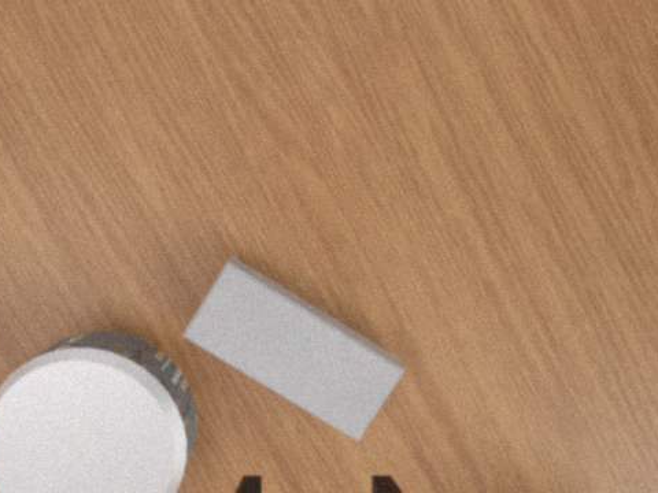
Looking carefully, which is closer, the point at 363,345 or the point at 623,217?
the point at 363,345

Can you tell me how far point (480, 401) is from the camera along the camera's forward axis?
10.42 inches

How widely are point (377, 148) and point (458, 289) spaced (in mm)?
74

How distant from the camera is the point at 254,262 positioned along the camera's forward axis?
25.0cm

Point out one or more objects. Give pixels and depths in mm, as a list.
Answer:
- block [294, 348]: 234 mm
- can [91, 419]: 218 mm

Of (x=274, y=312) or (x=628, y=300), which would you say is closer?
(x=274, y=312)

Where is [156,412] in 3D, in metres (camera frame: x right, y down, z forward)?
(-0.069, 0.067, 0.219)

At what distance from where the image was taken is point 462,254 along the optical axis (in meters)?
0.256

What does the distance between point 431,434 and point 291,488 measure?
0.233 ft

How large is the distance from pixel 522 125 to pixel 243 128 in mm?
124

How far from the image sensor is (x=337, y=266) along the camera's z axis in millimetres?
253

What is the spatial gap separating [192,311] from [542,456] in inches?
7.02

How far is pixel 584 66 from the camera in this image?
0.250m

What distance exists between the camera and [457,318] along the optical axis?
0.259 m

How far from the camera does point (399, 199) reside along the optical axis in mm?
251

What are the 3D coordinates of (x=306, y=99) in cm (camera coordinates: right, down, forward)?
(-1.0, -6.5, 24.4)

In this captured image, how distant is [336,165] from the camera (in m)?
0.248
